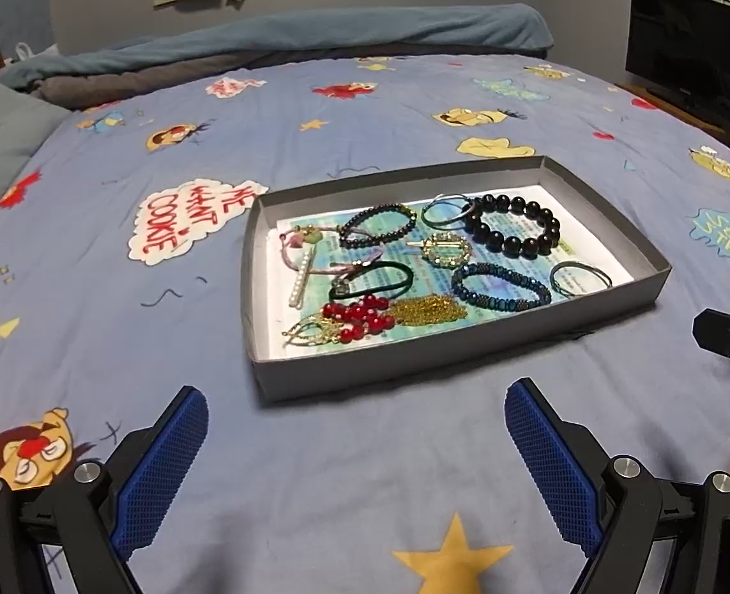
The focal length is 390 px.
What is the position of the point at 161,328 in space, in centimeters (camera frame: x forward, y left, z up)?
(25.5, 14.5, -2.4)

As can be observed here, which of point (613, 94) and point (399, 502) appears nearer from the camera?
point (399, 502)

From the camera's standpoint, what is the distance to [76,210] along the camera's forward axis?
0.389 meters

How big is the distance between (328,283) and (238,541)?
18.5 cm

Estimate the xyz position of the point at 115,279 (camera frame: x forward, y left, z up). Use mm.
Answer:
(295, 218, 14)

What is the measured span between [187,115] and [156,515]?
0.754 metres

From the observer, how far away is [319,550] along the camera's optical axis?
149mm

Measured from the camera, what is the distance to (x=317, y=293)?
0.911 ft

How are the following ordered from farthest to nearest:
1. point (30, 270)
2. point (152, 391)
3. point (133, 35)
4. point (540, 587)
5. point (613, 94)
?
point (133, 35) → point (613, 94) → point (30, 270) → point (152, 391) → point (540, 587)

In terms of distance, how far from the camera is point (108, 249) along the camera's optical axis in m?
0.328

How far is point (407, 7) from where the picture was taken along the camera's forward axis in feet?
3.280

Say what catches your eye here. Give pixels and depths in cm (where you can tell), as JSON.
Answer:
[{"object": "shallow grey tray", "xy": [424, 357], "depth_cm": 21.1}, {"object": "dark screen", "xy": [700, 50]}, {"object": "blue bead bracelet", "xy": [499, 288]}, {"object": "big black bead bracelet", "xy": [512, 226]}, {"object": "rolled blanket", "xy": [294, 38], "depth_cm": 93.3}, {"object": "thin metal bangle", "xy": [581, 276]}]

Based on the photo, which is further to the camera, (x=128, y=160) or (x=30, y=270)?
(x=128, y=160)

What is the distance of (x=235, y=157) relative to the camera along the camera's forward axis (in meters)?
0.474

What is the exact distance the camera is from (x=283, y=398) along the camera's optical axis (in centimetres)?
21.3

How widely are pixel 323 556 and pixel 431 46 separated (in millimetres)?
1224

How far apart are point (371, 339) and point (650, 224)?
1.017 ft

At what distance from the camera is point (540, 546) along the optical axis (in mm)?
141
